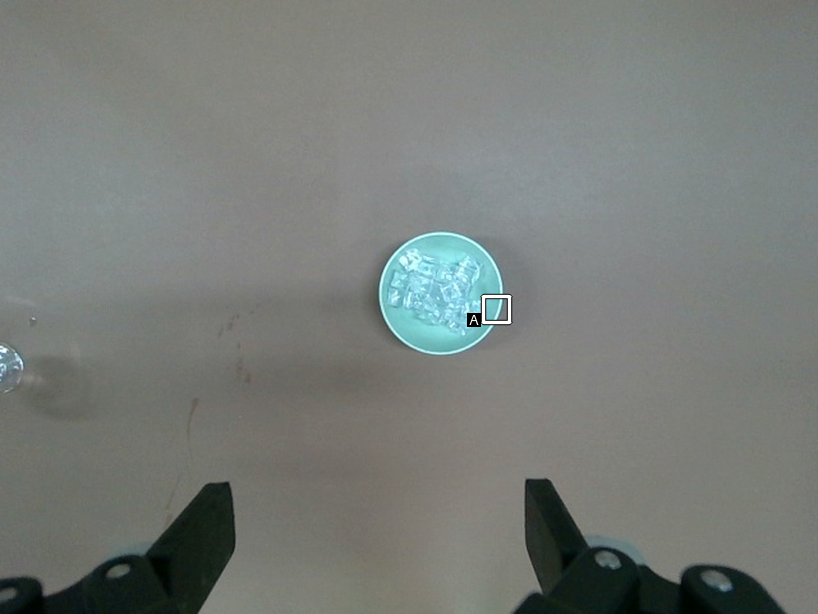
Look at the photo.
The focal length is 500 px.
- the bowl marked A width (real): 13.6 cm
